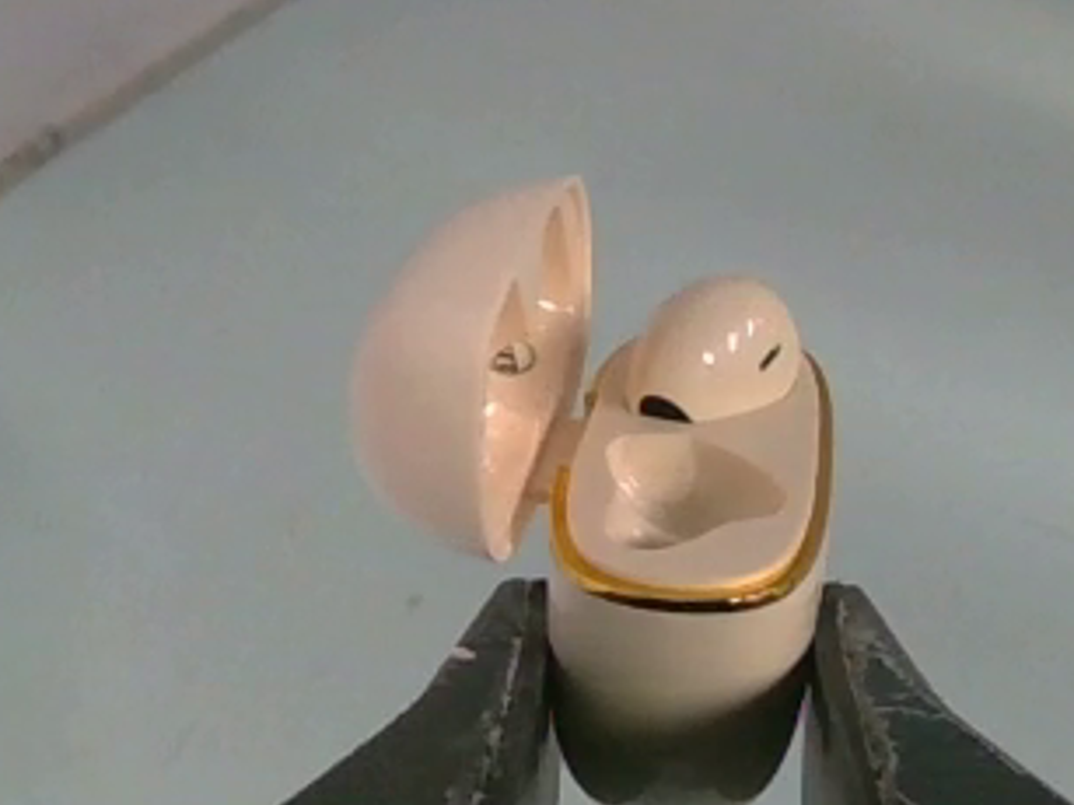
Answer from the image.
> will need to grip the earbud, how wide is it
0.6in
